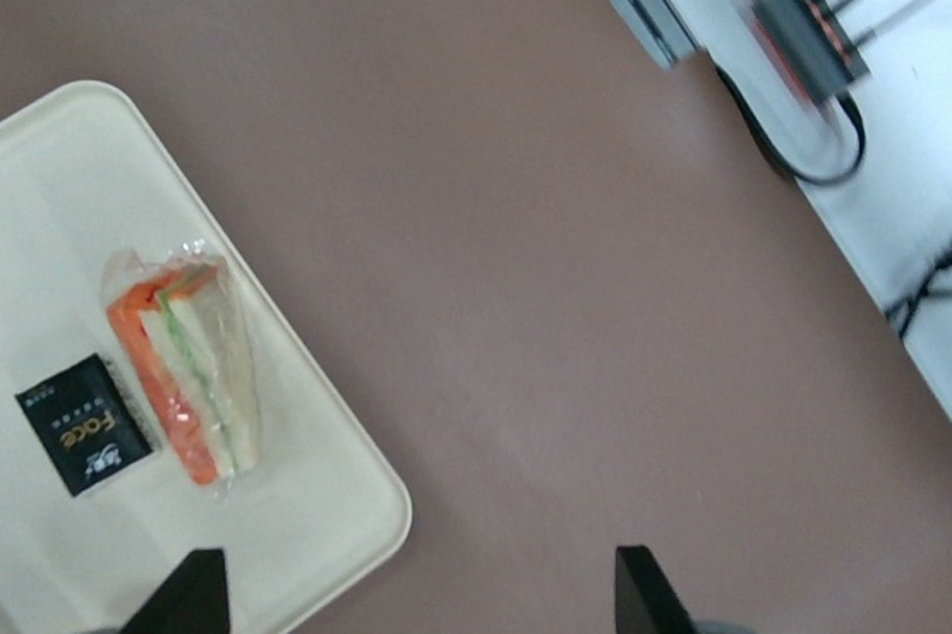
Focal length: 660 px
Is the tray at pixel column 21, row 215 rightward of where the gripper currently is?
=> No.
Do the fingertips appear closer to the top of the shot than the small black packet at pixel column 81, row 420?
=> No.
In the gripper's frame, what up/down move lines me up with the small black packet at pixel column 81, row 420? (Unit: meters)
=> Move 0.036m down.
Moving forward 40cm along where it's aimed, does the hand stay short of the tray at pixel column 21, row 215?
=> No.
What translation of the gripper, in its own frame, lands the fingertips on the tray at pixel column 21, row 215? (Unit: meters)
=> Shift 0.288m to the left, 0.091m up and 0.291m forward.
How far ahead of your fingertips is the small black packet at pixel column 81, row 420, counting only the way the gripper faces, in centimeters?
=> 24.2cm ahead.
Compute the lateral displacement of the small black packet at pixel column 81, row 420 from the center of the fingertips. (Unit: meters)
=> My estimate is 0.228m to the left.
